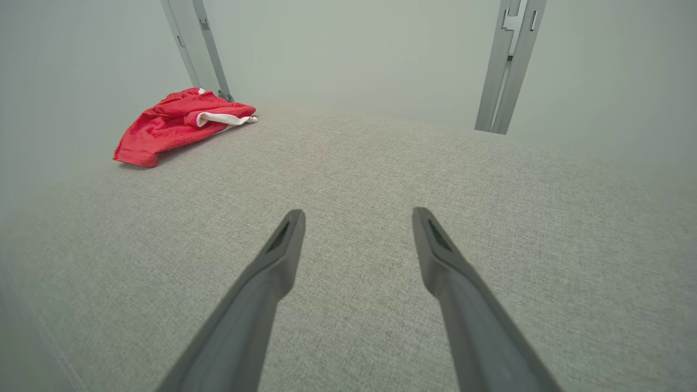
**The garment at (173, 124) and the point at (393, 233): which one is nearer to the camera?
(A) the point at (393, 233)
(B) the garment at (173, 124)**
A

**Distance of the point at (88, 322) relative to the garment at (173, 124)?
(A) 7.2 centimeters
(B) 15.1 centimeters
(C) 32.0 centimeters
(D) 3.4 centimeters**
C

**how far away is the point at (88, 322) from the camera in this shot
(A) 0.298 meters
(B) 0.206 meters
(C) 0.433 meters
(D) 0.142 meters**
B

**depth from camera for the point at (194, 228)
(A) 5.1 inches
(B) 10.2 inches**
B

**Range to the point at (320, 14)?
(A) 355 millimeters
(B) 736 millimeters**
B

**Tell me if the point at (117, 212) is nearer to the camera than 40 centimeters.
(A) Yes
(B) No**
A

